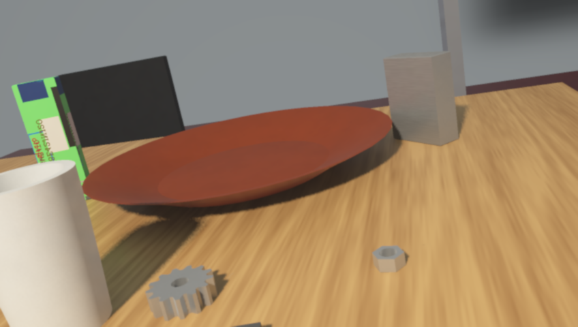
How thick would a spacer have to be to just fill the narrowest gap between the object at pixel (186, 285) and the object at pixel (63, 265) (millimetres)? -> About 19 millimetres.
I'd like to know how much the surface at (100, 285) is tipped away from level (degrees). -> About 86 deg.
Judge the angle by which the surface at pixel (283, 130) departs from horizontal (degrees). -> About 20 deg.
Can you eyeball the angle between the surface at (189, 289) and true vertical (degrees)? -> About 90 deg.
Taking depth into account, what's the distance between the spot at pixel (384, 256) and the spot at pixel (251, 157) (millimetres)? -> About 232 millimetres.
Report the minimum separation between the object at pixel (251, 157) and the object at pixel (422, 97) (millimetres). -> About 5 millimetres.
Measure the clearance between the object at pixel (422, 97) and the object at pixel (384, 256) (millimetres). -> About 176 millimetres.
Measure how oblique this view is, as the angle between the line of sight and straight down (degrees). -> About 74 deg.
